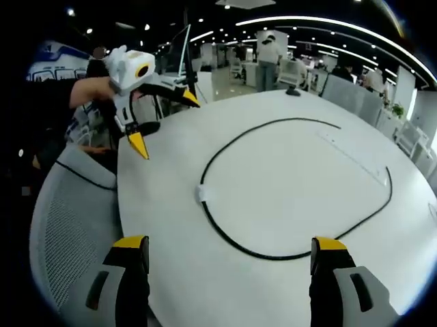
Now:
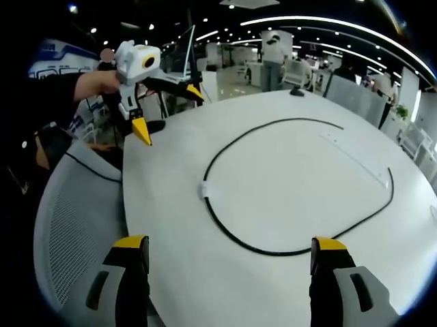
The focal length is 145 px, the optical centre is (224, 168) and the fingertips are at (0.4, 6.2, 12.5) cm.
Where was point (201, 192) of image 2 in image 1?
[198, 196]
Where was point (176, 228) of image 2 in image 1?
[173, 233]
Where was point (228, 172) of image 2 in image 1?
[225, 174]
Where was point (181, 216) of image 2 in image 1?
[178, 221]
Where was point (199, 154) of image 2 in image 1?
[195, 157]
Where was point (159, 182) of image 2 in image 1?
[155, 185]
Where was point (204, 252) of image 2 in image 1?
[203, 257]
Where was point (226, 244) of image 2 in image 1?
[225, 248]
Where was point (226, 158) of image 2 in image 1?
[223, 160]
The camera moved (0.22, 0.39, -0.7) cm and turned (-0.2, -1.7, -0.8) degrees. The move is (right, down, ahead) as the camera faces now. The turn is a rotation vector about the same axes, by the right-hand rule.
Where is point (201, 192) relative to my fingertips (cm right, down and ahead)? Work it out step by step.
Match in image 1: (198, 196)
Lens distortion: small
Without the rotation = (198, 196) rotated by (0.2, 1.7, 0.8) degrees = (202, 195)
Disparity in y = 195 - 192 = 3 px, too small to triangulate
Estimated depth ≈ 26.9 cm
Right of the camera ≈ -4.2 cm
Down from the camera ≈ 4.6 cm
From the fingertips = (right, down, depth) - fingertips = (-4.2, 4.6, 26.9) - (0.4, 6.2, 12.5) = (-4.6, -1.6, 14.4) cm
Would the fingertips close on that exact spot? no
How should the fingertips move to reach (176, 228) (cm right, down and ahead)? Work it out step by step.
Match in image 1: (173, 233)
Lens distortion: too large to triangulate
Estimated depth ≈ 21.9 cm
Right of the camera ≈ -8.0 cm
Down from the camera ≈ 10.1 cm
From the fingertips = (right, down, depth) - fingertips = (-8.0, 10.1, 21.9) - (0.4, 6.2, 12.5) = (-8.4, 3.9, 9.4) cm
Would the fingertips close on that exact spot? no
